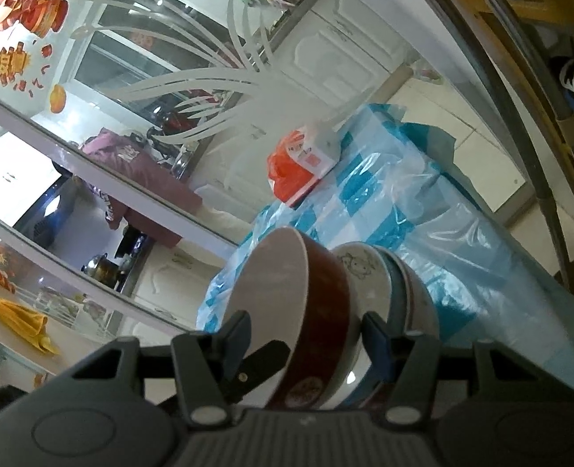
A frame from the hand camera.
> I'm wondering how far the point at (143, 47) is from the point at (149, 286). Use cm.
They're about 136.7cm apart.
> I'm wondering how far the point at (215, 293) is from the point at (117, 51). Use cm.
They're about 52.8cm apart.
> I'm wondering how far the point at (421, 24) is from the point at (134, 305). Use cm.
They're about 98.9cm apart.
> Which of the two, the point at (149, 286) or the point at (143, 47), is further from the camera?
Looks like the point at (149, 286).
